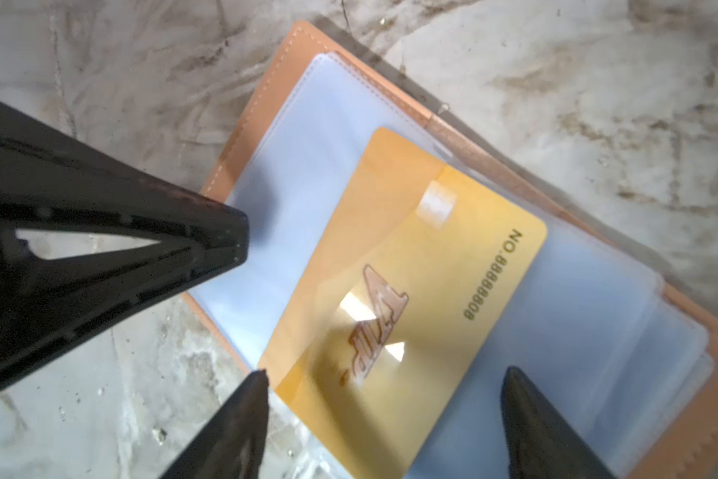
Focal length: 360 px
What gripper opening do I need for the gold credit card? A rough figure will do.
Approximately 55 mm

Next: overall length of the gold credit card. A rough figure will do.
Approximately 84 mm

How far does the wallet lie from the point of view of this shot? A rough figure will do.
Approximately 84 mm

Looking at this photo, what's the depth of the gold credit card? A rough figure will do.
Approximately 98 mm

